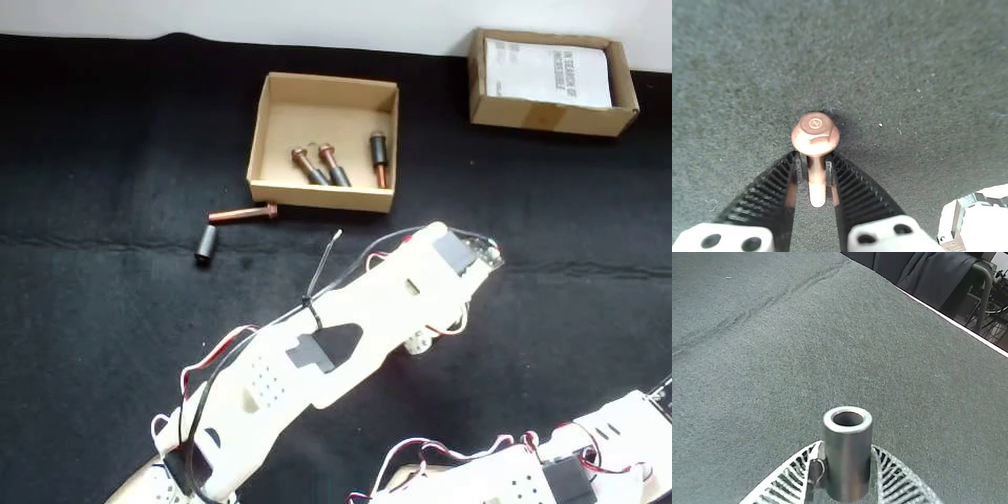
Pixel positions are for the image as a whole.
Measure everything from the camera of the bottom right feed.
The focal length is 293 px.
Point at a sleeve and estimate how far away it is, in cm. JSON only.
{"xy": [847, 469], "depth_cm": 11.0}
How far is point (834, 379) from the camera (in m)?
0.277
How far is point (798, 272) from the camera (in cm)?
36.6
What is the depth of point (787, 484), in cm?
9.8
